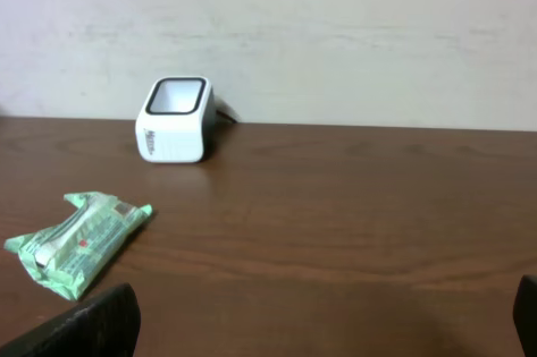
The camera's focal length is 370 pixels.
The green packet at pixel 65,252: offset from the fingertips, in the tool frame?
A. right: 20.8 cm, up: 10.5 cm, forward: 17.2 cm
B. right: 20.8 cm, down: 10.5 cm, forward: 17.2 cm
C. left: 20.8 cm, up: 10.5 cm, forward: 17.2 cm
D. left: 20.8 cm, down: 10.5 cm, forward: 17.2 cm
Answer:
D
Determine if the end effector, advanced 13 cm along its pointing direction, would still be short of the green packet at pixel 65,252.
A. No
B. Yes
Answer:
B
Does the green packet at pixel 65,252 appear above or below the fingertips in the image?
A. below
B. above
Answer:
B
